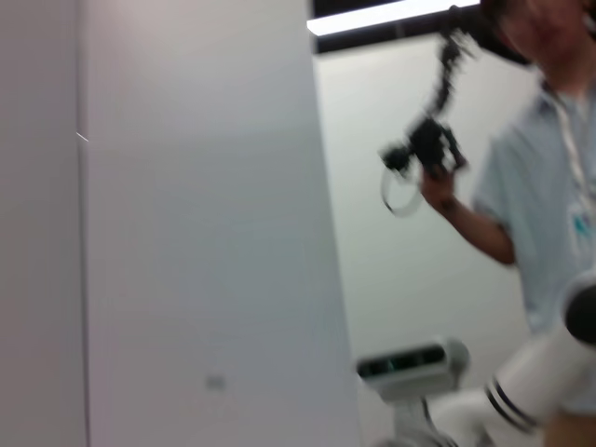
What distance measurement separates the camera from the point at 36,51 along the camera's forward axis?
2.753ft

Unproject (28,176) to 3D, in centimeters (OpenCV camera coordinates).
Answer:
(-35.6, -6.7, 77.4)

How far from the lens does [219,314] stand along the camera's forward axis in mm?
836

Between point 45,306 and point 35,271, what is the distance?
4.9cm

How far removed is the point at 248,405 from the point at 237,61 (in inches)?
20.92

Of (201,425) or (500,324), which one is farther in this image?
(500,324)

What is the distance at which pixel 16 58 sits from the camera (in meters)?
0.791

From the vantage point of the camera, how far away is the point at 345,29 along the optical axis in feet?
7.053

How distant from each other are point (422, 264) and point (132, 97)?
1262 mm

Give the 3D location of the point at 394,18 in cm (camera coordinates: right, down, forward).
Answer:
(38.2, -77.6, 213.2)

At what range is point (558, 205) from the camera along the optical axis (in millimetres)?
968

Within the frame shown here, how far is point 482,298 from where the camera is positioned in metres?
1.867

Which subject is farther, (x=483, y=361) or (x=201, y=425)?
(x=483, y=361)

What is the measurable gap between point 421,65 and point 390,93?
0.153 meters

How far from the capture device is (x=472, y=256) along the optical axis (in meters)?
1.903

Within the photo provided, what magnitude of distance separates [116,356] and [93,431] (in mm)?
107

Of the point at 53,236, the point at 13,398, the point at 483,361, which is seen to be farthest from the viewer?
the point at 483,361

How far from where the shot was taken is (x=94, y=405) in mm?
821

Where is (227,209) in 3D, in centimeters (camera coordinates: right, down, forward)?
(-9.8, -2.5, 86.8)

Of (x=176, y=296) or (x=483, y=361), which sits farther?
(x=483, y=361)

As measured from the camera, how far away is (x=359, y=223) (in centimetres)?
197.4

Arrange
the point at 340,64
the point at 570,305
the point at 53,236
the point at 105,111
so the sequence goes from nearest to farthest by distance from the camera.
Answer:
the point at 570,305
the point at 53,236
the point at 105,111
the point at 340,64

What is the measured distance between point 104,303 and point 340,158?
1.313 meters
